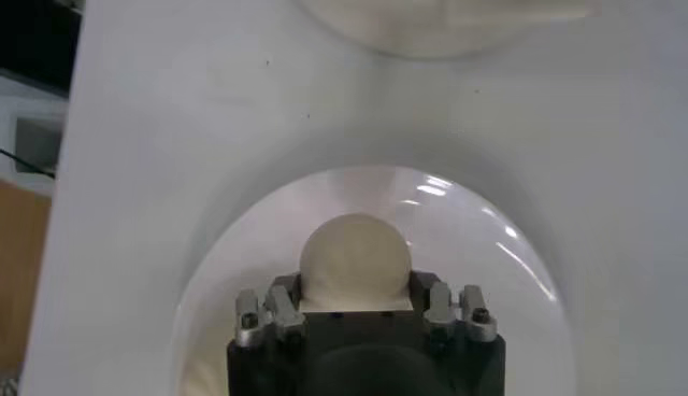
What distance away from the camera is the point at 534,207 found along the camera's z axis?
0.32 meters

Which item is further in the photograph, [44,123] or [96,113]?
[44,123]

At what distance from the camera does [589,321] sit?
30.8 cm

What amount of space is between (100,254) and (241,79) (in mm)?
187

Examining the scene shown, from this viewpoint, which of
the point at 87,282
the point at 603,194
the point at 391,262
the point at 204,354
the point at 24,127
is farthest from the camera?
the point at 24,127

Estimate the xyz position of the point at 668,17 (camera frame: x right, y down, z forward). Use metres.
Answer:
(0.303, -0.174, 0.337)

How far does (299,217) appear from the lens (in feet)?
0.94

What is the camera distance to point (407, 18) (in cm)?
31.4

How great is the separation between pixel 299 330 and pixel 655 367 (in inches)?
13.26

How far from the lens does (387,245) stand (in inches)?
9.11

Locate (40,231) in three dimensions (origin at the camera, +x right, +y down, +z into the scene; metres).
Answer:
(-0.871, 0.084, 0.999)

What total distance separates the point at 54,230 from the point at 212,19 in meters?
0.22

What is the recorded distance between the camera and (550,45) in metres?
0.33

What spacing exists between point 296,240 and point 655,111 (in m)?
0.35

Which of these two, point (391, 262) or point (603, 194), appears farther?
point (603, 194)

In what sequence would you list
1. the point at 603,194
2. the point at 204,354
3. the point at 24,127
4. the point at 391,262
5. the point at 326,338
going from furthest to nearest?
the point at 24,127 → the point at 603,194 → the point at 204,354 → the point at 391,262 → the point at 326,338

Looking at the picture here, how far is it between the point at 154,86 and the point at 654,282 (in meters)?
0.47

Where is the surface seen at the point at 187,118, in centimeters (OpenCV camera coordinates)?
(-13.8, -7.2, 30.6)

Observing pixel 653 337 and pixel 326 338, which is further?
pixel 653 337

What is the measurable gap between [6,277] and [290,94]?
1166mm

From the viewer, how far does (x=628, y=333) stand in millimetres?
308

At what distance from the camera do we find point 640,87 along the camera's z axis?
1.080ft

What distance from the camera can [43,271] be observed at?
11.24 inches
